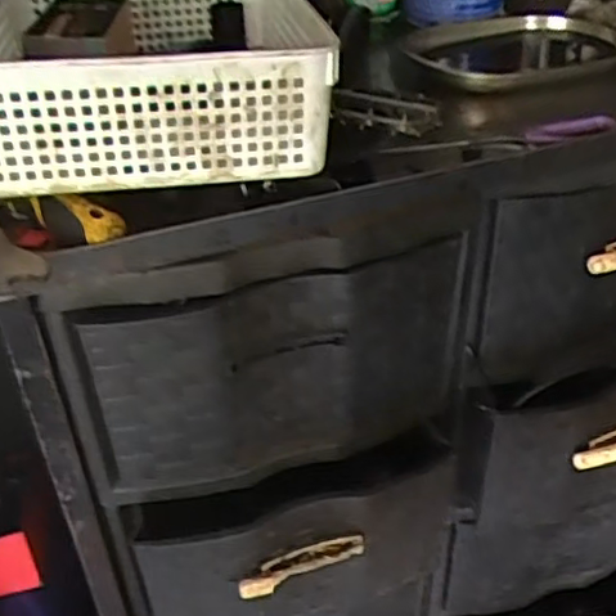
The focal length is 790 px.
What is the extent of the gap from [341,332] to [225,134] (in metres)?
0.197

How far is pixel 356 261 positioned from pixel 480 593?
0.570 metres

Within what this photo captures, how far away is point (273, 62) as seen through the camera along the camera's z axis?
47.6 cm

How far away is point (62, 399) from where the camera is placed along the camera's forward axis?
586mm

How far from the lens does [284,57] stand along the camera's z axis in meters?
0.473

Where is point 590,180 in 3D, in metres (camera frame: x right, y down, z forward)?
(0.224, -0.101, 0.635)

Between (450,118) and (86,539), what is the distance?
1.555 feet

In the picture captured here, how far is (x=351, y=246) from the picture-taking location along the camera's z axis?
0.588 meters

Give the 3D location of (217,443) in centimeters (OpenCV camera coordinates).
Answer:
(-7.5, 11.2, 65.5)

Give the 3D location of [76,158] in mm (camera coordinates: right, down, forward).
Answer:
(-142, -91, 487)

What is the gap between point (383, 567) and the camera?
0.769m

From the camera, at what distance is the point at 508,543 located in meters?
0.928

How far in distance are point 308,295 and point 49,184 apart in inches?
7.99

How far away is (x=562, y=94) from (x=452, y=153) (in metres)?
0.167

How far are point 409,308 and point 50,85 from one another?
0.323 metres

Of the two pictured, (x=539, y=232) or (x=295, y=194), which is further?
(x=539, y=232)

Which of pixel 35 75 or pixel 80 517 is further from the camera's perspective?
pixel 80 517

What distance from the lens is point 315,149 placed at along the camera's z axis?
0.516m

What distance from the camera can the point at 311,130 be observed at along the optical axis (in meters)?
0.508

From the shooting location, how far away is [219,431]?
0.649 meters

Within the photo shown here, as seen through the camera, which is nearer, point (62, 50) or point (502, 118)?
point (62, 50)

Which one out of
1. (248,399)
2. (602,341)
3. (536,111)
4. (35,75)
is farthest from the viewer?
(602,341)

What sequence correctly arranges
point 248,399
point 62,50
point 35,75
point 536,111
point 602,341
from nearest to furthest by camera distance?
point 35,75 < point 62,50 < point 248,399 < point 536,111 < point 602,341
